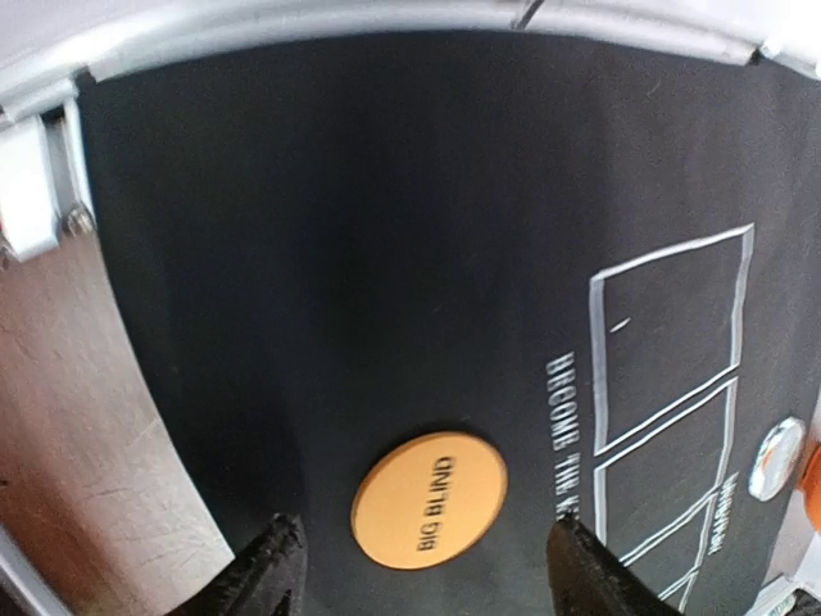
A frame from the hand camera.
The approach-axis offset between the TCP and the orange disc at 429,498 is 2.3cm.
